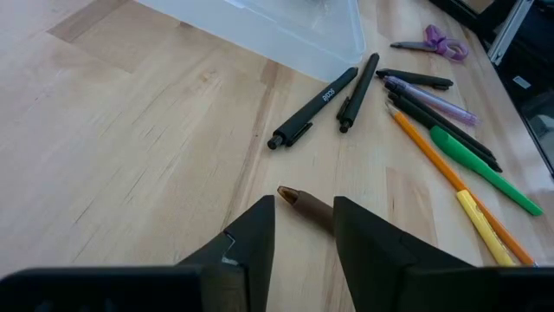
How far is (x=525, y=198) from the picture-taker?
0.868 feet

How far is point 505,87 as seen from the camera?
0.464 meters

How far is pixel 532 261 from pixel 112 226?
295 millimetres

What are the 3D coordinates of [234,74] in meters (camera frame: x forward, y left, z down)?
(0.184, 0.030, -0.056)

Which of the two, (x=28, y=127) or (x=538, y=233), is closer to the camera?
(x=28, y=127)

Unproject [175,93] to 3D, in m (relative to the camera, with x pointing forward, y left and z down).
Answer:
(0.155, 0.058, -0.037)

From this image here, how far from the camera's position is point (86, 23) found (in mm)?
152

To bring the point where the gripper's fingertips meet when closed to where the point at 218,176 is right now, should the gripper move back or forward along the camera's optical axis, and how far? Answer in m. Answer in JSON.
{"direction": "forward", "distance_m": 0.031}

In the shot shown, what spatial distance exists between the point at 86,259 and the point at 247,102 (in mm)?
116

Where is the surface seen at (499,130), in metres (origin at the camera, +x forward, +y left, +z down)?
(0.349, -0.276, -0.036)

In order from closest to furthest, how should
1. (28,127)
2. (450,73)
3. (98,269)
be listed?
1. (98,269)
2. (28,127)
3. (450,73)

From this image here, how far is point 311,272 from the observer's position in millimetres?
135

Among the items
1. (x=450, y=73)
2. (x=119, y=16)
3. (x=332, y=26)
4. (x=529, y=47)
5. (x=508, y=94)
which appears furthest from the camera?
(x=529, y=47)

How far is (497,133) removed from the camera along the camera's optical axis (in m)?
0.340

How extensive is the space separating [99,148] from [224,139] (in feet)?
0.193

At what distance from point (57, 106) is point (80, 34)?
50 millimetres

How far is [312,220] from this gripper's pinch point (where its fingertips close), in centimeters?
4.4

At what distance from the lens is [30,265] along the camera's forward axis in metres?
0.092

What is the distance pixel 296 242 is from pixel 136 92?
11.2cm

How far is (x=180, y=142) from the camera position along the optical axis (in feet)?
0.460

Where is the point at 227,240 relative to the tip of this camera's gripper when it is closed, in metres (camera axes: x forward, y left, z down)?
(-0.040, 0.023, 0.001)

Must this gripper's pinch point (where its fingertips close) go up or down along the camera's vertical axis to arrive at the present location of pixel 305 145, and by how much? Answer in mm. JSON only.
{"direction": "up", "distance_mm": 28}

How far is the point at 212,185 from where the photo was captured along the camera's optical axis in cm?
13.6

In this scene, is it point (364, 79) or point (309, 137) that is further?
point (364, 79)

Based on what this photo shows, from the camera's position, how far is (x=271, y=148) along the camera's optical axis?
16.3 cm

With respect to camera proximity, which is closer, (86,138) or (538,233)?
(86,138)

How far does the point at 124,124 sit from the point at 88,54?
0.047 metres
